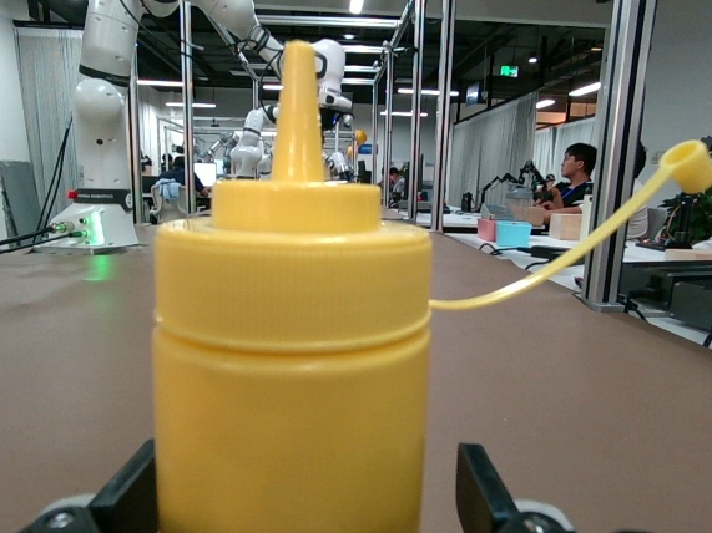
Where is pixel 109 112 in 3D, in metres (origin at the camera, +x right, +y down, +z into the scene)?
(-0.568, -0.354, 1.103)

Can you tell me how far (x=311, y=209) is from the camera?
0.297 ft

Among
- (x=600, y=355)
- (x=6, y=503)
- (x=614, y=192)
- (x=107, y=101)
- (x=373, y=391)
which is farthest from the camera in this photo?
(x=107, y=101)

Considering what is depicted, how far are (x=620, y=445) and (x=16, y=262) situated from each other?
3.616 ft

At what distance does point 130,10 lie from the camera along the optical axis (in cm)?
111.0

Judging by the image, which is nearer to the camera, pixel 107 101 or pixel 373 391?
pixel 373 391

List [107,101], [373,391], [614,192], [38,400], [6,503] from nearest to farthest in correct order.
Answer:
[373,391] < [6,503] < [38,400] < [614,192] < [107,101]

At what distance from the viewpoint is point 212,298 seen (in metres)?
0.088

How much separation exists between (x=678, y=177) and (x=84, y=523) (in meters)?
0.197

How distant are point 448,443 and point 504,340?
26.1 centimetres

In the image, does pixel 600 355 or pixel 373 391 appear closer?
pixel 373 391

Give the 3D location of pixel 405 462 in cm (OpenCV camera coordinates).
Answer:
(1.1, 4.3, 10.4)

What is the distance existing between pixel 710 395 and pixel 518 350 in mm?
172

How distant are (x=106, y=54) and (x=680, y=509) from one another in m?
1.298

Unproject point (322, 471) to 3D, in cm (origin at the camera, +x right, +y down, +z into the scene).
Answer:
(-0.7, 4.0, 9.3)

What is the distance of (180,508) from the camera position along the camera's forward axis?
10.1 cm

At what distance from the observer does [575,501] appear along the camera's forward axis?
268mm

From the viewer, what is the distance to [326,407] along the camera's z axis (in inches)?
3.56

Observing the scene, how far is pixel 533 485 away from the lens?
0.926 feet

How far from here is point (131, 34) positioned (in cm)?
114.0

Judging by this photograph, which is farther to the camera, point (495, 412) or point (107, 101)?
point (107, 101)

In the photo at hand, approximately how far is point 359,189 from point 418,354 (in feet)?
0.120

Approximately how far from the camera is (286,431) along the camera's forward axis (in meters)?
0.090
